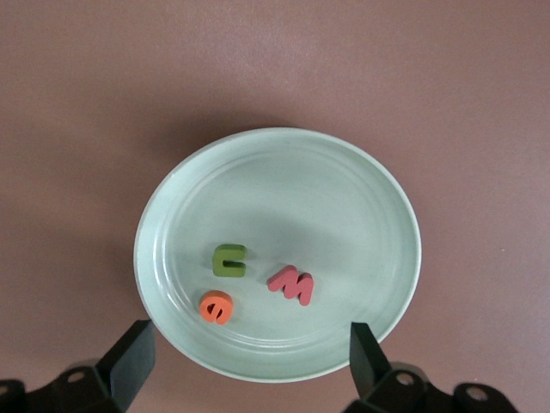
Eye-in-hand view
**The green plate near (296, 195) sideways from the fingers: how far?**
Right 0.026m.

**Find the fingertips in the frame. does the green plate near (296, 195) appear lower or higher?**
Higher.

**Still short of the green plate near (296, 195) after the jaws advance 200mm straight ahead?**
Nope.

